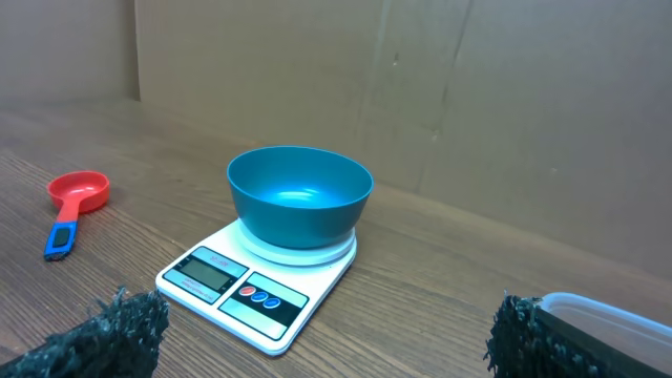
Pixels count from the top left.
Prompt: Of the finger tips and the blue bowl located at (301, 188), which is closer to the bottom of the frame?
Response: the finger tips

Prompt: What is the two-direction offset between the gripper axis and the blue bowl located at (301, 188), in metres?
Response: 0.046 metres to the left / 0.126 metres down

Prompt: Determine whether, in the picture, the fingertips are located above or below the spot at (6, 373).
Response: above

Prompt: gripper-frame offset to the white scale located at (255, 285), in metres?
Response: 0.078 metres to the left / 0.156 metres down / 0.193 metres forward

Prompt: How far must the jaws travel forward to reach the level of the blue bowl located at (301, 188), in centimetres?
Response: 35.7 centimetres

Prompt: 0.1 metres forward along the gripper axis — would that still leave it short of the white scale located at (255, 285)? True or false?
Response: true

